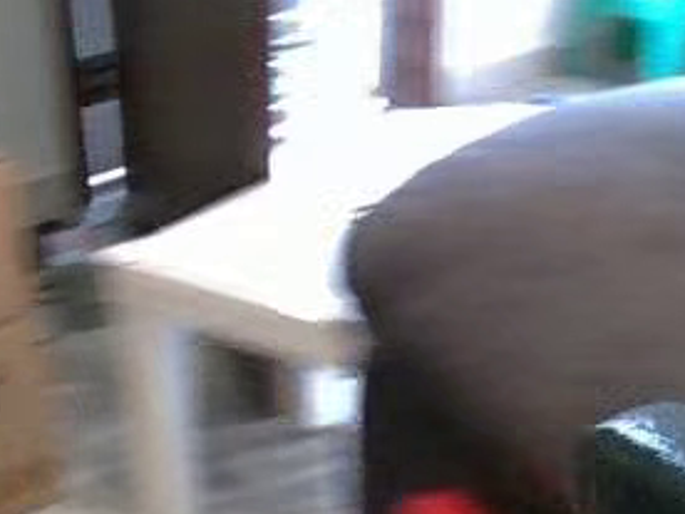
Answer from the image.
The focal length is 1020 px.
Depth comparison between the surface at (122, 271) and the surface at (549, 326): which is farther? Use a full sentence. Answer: In this photo, of the surface at (122, 271) and the surface at (549, 326), the more distant one is the surface at (122, 271).
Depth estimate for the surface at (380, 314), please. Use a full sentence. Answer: The camera is separated from the surface at (380, 314) by 18.7 inches.
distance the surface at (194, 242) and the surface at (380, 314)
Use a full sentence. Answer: The surface at (194, 242) and the surface at (380, 314) are 21.6 inches apart.
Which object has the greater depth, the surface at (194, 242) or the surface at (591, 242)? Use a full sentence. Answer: As for the surface at (194, 242) and the surface at (591, 242), the farther away is the surface at (194, 242).
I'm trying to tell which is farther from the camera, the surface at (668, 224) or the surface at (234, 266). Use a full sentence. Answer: Comparing the surface at (668, 224) with the surface at (234, 266), the object at greater depth is the surface at (234, 266).
